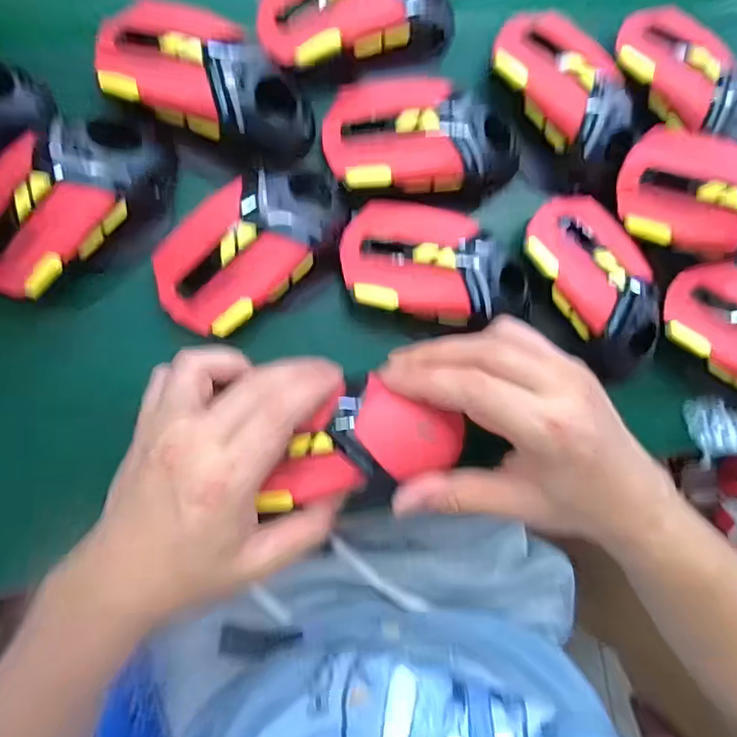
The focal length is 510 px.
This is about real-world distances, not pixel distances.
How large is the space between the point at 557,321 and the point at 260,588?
0.30 m

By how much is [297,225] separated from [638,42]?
251 mm

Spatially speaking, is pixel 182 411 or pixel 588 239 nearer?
pixel 182 411

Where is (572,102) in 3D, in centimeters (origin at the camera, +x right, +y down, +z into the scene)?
(11.9, -15.6, 29.8)

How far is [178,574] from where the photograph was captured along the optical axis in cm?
24.1

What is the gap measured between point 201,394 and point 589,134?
0.27 meters

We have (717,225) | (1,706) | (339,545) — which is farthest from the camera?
(339,545)

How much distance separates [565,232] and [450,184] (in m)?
0.08

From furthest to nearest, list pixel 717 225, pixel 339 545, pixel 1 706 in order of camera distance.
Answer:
1. pixel 339 545
2. pixel 717 225
3. pixel 1 706

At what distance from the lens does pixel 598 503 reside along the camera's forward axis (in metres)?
0.24

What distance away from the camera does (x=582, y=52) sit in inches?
11.89

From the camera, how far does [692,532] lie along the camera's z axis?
0.28 metres

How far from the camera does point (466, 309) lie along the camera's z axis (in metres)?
0.29

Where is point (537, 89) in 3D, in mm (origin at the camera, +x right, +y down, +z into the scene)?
(101, -167, 305)

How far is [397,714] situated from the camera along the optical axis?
0.31 meters

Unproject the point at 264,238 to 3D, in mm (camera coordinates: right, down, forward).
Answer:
(-55, -69, 269)

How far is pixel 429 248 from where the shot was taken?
0.924ft

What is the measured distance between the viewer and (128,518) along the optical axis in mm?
249

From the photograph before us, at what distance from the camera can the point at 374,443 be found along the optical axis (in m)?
0.25

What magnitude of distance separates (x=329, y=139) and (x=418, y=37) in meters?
0.08

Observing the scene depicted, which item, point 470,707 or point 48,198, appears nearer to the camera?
point 48,198

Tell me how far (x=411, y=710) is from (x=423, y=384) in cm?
20.9

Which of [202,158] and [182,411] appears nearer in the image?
[182,411]
